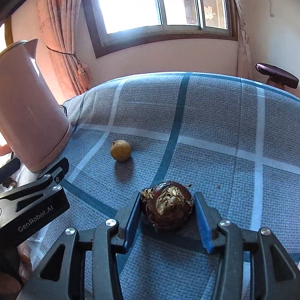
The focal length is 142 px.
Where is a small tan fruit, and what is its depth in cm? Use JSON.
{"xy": [120, 150], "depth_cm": 15.6}
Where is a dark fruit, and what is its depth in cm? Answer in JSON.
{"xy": [168, 208], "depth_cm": 9.6}
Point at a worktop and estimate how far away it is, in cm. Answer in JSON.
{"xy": [211, 115], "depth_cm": 16.0}
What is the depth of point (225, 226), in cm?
6.9
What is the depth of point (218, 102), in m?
0.16
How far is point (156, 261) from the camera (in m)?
0.09
